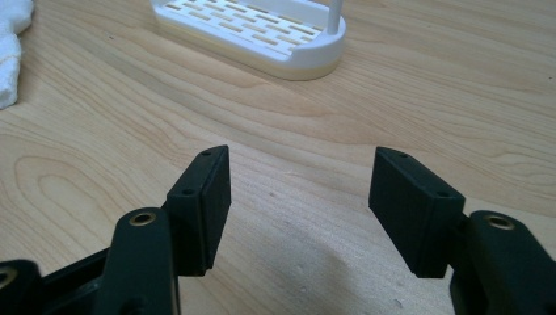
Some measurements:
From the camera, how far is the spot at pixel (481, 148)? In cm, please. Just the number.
16.3
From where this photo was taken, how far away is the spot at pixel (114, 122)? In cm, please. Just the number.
17.3
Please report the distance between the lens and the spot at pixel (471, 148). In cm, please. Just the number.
16.3
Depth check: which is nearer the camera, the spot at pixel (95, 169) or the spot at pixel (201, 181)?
spot at pixel (201, 181)
